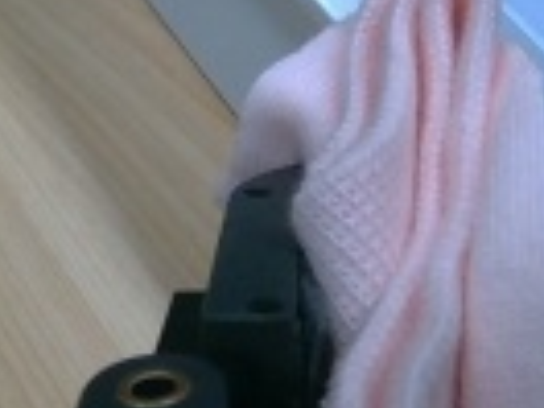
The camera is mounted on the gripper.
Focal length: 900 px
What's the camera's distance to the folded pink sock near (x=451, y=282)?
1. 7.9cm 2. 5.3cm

1.

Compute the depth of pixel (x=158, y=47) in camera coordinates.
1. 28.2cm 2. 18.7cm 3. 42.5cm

1.

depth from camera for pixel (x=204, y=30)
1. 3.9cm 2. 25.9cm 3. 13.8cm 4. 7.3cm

2.

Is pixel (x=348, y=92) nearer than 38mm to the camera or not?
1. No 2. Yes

1.

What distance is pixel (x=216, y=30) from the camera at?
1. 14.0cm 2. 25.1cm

2.

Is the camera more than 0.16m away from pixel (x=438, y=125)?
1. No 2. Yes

1.

